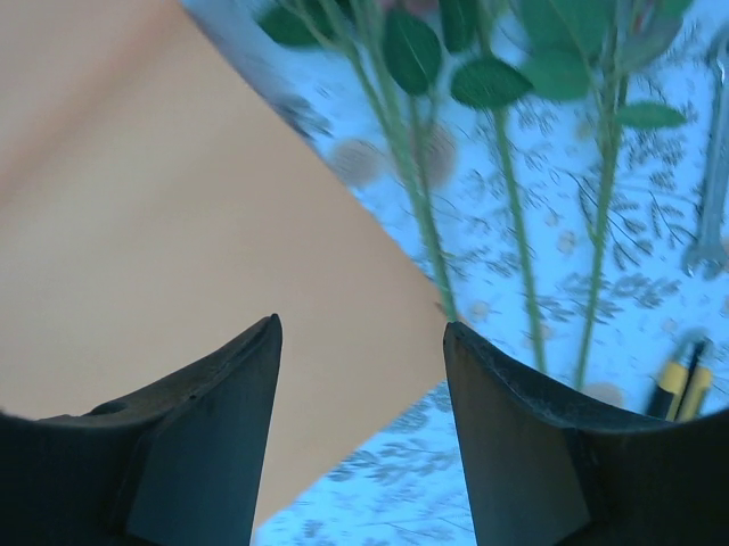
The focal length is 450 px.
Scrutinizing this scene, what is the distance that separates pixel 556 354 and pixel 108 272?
29.0 cm

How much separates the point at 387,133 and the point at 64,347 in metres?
0.236

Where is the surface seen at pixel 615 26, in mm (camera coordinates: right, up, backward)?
(136, 134, -243)

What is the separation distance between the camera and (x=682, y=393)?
1.011 ft

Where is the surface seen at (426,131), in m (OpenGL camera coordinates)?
(0.034, 0.080, -0.255)

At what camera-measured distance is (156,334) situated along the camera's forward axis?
0.909 ft

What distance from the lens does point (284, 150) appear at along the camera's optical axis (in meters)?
0.252

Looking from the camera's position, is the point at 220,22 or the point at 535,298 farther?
the point at 535,298

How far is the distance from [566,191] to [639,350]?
13.0 centimetres

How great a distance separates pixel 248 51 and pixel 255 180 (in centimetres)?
6.7

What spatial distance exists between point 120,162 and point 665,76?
31.4 cm

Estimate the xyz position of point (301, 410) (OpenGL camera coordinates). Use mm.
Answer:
(-44, -93, -301)

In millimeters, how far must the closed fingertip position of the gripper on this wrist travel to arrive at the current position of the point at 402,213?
132

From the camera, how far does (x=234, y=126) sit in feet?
0.807

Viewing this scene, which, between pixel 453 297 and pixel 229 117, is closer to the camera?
pixel 229 117

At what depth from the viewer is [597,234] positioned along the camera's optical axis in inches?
11.08

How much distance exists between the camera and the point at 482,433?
10.0 cm

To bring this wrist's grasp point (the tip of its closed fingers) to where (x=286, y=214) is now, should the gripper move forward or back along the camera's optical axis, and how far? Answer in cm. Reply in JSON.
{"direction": "forward", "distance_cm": 11.3}

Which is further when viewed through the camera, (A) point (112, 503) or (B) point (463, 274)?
(B) point (463, 274)

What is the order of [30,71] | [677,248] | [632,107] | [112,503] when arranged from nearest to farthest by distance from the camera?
[112,503]
[30,71]
[632,107]
[677,248]

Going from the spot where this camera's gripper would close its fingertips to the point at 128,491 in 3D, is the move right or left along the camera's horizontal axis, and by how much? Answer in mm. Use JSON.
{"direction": "left", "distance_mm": 30}

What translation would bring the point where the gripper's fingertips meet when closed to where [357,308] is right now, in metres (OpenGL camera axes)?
(-0.004, -0.005, -0.134)

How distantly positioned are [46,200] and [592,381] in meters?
0.364

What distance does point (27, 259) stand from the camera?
0.257 m

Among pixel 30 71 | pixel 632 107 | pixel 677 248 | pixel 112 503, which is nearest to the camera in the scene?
pixel 112 503

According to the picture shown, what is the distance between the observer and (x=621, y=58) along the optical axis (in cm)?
24.9

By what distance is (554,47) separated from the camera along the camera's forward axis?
24.5 cm
